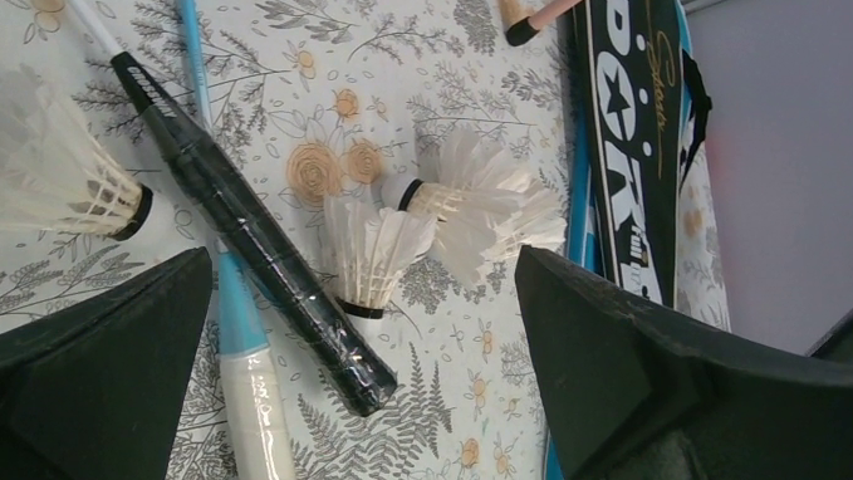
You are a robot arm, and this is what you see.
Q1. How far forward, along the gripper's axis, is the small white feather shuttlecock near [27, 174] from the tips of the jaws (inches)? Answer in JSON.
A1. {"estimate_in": 1.3}

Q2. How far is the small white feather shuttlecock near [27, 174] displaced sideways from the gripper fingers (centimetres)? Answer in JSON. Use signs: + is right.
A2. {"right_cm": -10.9}

